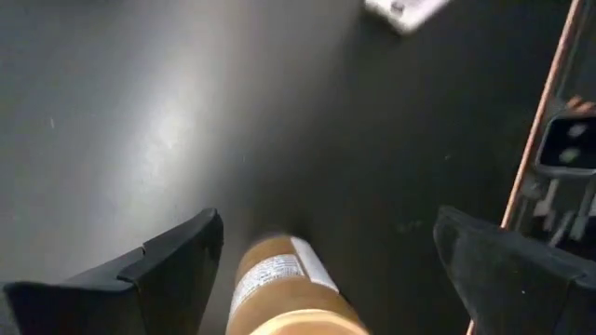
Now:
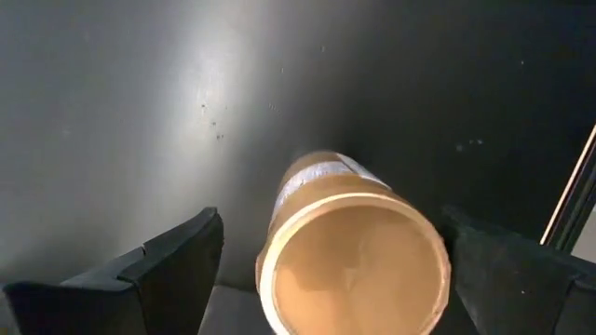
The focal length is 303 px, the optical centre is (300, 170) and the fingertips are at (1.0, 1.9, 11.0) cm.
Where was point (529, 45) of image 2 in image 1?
[459, 136]
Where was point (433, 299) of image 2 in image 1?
out of view
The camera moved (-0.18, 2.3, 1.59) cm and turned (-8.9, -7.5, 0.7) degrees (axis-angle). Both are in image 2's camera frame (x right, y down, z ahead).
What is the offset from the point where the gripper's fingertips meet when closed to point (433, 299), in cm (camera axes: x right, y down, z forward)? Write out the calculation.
In image 1: out of view, so can't triangulate
Depth by eye: about 9.2 cm
Right of the camera = (x - centre x) * depth / focal length = (433 - 300) * 9.2 / 303 = 4.0 cm
Down from the camera = (y - centre y) * depth / focal length = (299 - 170) * 9.2 / 303 = 3.9 cm
Offset = (right, down, depth) - fingertips = (4.0, 3.9, 9.2) - (1.0, 1.9, 11.0) = (3.0, 2.0, -1.8) cm
Between the fingers? maybe
